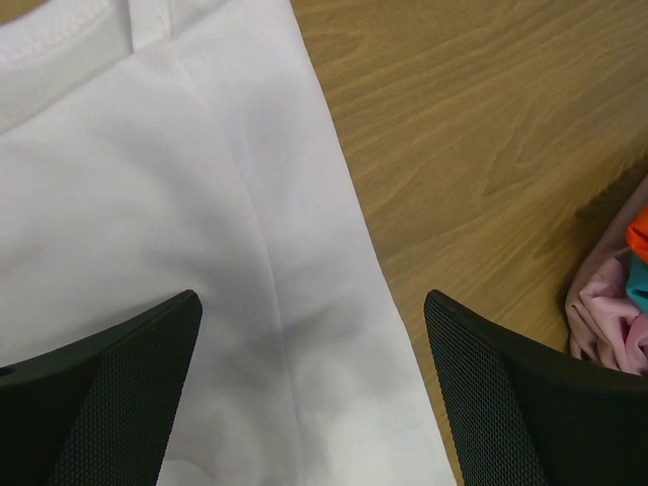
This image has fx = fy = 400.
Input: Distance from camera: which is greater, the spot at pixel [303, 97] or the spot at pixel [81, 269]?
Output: the spot at pixel [303, 97]
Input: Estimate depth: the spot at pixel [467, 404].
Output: 0.104m
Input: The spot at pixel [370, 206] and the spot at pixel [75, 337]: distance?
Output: 0.137m
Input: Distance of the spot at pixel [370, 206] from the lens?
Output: 0.200m
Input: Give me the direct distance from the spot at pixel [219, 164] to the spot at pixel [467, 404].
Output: 0.126m
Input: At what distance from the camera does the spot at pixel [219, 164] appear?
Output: 0.164m
